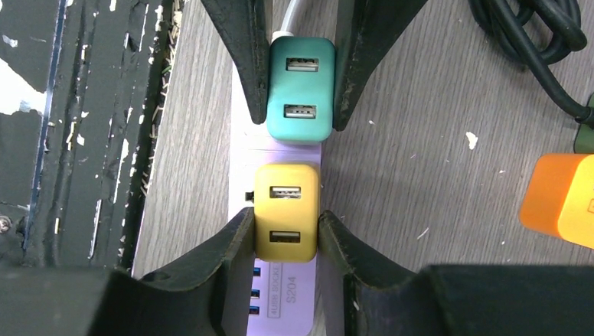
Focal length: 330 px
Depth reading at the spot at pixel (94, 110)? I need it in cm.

Approximately 20.4 centimeters.

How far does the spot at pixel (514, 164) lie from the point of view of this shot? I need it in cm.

Approximately 20.5 centimeters.

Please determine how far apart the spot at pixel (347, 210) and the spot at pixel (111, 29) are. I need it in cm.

Approximately 18.3 centimeters.

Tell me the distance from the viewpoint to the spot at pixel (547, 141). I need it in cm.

Approximately 20.4 centimeters.

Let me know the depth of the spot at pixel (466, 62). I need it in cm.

Approximately 20.2 centimeters.

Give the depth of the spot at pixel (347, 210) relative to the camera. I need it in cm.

Approximately 20.6 centimeters.

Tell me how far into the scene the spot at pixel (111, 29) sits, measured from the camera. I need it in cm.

Approximately 20.2 centimeters.

